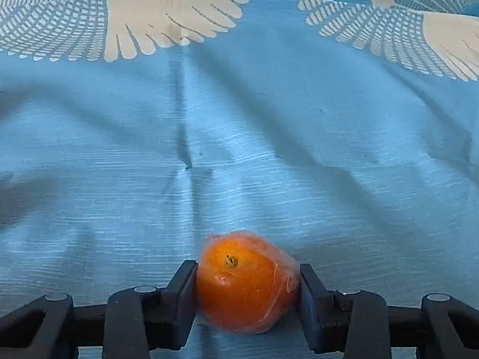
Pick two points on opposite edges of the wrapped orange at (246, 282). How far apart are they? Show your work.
Actual size ≈ 3.1 cm
Endpoints: (233, 332), (259, 237)
Size in pixels = sqrt((259 - 233)^2 + (332 - 237)^2) = 98 px
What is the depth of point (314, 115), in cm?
24.9
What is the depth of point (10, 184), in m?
0.183
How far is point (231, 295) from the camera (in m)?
0.117
